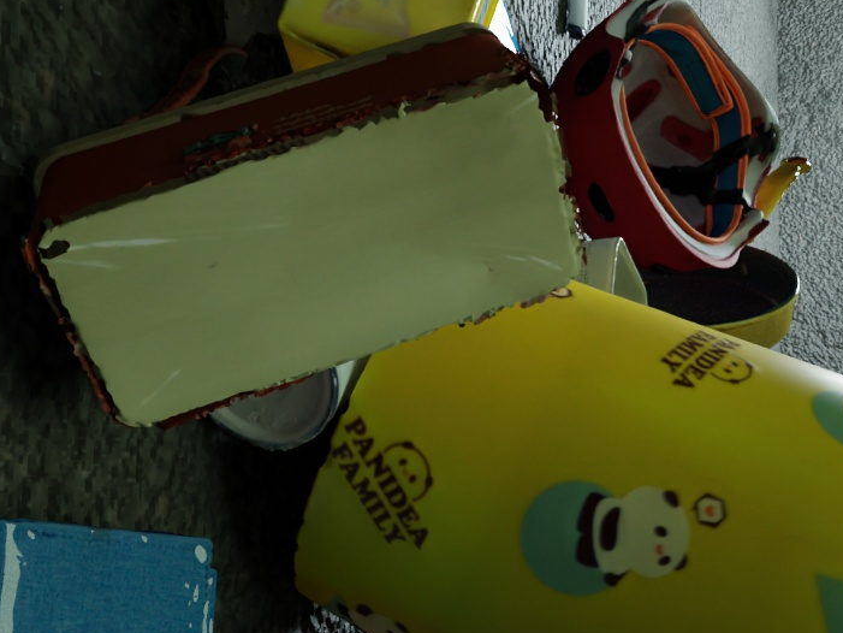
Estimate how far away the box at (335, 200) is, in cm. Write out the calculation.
Edges: (47, 296), (561, 142)
True span ≈ 17.9 cm
Span in pixels = sqrt((561 - 47)^2 + (296 - 142)^2) = 537 px
Focal length ≈ 1100 px
Depth = focal length * true span / span in pixels = 1100 * 17.9 / 537 = 36.7 cm
